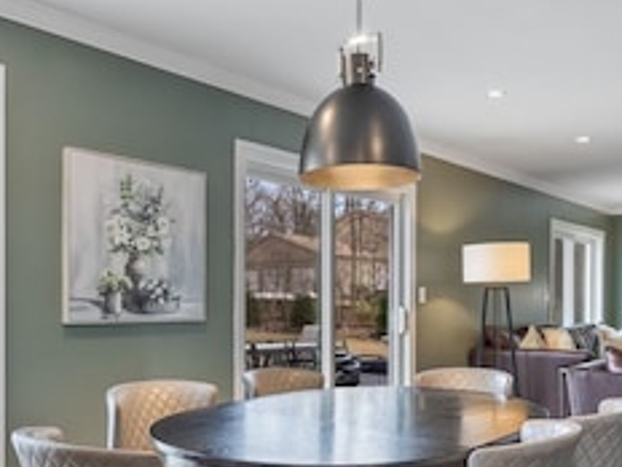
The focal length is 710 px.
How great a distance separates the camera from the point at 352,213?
16.5 feet

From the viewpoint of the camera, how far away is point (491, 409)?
245cm

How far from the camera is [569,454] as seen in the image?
1720 millimetres

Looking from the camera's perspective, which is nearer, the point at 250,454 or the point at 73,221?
the point at 250,454

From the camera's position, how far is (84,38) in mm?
3343

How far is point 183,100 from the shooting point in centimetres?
381

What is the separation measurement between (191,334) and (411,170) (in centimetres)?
175

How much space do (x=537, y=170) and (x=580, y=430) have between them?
17.7 ft

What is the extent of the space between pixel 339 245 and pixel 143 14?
2.15m

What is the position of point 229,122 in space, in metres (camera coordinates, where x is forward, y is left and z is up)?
(4.07, 0.45, 0.60)

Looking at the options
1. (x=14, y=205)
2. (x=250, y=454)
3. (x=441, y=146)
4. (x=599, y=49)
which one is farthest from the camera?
(x=441, y=146)

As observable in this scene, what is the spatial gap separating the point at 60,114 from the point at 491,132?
3.32m

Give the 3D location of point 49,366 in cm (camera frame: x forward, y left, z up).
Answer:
(311, 115, -60)

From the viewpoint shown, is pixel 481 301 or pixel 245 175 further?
pixel 481 301

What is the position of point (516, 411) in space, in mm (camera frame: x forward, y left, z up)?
(2396, -719, -631)

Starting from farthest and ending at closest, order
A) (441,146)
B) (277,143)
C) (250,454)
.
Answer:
(441,146) → (277,143) → (250,454)

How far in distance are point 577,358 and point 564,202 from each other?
3082 mm

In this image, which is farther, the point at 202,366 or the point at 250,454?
the point at 202,366

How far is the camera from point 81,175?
10.7 ft

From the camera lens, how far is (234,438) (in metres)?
1.95

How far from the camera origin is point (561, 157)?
20.7ft

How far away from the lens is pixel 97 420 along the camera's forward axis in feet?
10.7

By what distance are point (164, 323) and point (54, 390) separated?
66 centimetres
